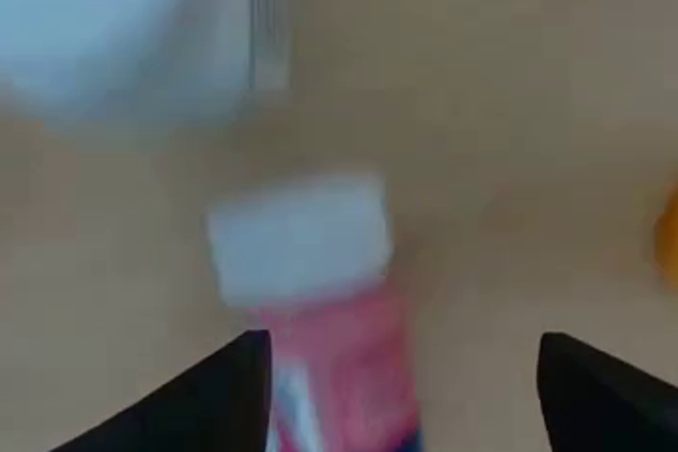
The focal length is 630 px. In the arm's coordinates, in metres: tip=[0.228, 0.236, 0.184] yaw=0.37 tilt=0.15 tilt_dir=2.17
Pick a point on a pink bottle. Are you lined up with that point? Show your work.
Pink bottle: at (351, 433)
Where the gripper would land: (406, 295)
Error right in the picture: about -0.013 m
Error up in the picture: about -0.022 m
Picture right, in the arm's axes = (cos(yaw), sin(yaw)) = (cos(0.37), sin(0.37)) = (0.932, 0.362)
Picture up, in the arm's axes = (-sin(yaw), cos(yaw)) = (-0.362, 0.932)
Move = error right * picture right + error up * picture up = -0.013 * (0.932, 0.362) + (-0.022) * (-0.362, 0.932) = (-0.004, -0.025) m
New position = tip + move = (0.228, 0.236) + (-0.004, -0.025) = (0.224, 0.211) m
Distance to move = sqrt((-0.004)^2 + (-0.025)^2) = 0.025 m
Lined up (within 0.02 m)? 0.025 >= 0.02, so no
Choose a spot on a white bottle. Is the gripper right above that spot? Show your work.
White bottle: at (93, 10)
Where the gripper would land: (406, 295)
Error right in the picture: about -0.036 m
Error up in the picture: about 0.054 m
Picture right, in the arm's axes = (cos(yaw), sin(yaw)) = (cos(0.37), sin(0.37)) = (0.932, 0.362)
Picture up, in the arm's axes = (-sin(yaw), cos(yaw)) = (-0.362, 0.932)
Move = error right * picture right + error up * picture up = -0.036 * (0.932, 0.362) + 0.054 * (-0.362, 0.932) = (-0.053, 0.037) m
New position = tip + move = (0.228, 0.236) + (-0.053, 0.037) = (0.175, 0.273) m
Distance to move = sqrt((-0.053)^2 + 0.037^2) = 0.065 m
Lined up (within 0.02 m)? 0.065 >= 0.02, so no
